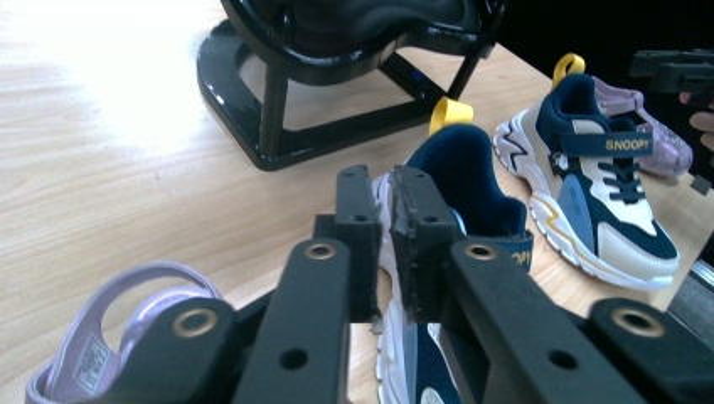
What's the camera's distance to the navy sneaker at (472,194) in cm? I'd estimate 24.6 cm.
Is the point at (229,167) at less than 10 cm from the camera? No.
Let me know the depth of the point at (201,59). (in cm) That's 36.3 cm.
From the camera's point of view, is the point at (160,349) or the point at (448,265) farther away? The more distant is the point at (448,265).
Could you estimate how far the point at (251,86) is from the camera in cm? Depth: 37.5 cm.
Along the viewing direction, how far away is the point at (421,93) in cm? About 44.2 cm from the camera.
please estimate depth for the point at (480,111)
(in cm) Close to 47.2 cm.
